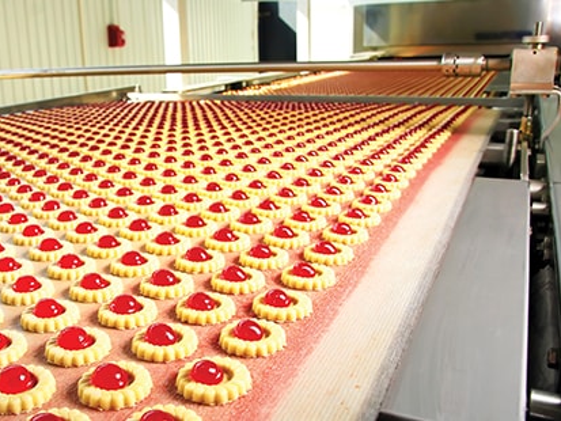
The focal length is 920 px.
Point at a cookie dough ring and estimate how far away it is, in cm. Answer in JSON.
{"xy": [117, 394], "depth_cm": 66.9}
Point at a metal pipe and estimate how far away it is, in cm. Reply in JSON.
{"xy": [212, 67], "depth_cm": 197.3}
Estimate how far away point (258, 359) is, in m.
0.733
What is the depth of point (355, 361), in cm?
72.3
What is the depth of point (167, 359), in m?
0.733
